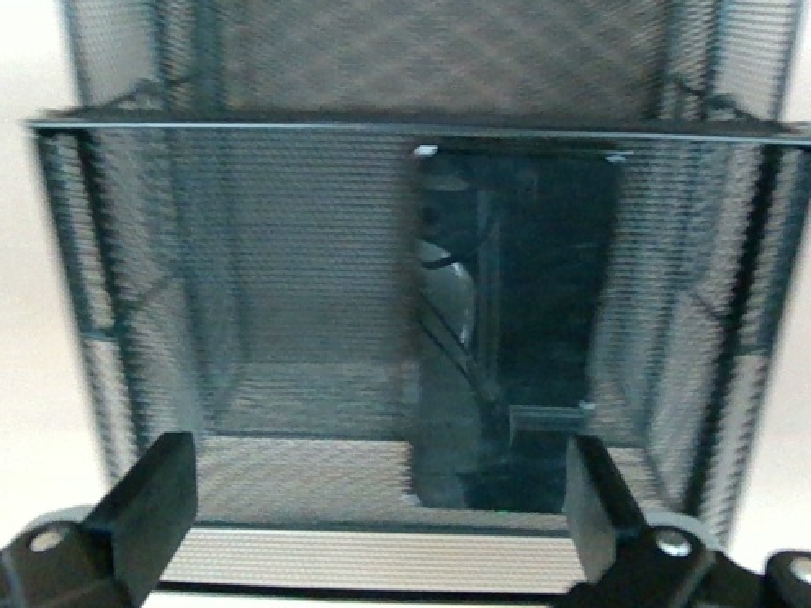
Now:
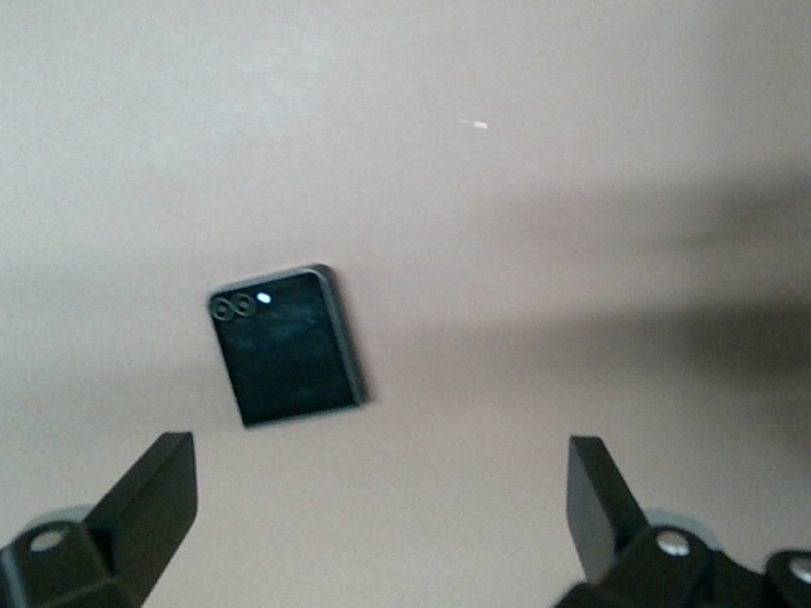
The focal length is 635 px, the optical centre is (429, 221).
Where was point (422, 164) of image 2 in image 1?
out of view
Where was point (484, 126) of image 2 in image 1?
out of view
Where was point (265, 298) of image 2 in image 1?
out of view
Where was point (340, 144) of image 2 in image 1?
out of view
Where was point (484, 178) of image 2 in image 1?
out of view
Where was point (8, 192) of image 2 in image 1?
out of view
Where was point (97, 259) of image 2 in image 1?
out of view
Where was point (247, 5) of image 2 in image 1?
out of view
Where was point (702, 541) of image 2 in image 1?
on the gripper
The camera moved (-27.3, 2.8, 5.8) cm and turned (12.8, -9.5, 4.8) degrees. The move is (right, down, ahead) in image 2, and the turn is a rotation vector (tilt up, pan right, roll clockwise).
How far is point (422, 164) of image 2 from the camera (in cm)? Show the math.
In image 1: out of view, so can't triangulate
Estimated depth: about 33.7 cm
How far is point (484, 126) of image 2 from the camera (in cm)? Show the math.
In image 1: out of view, so can't triangulate
Estimated depth: about 32.9 cm
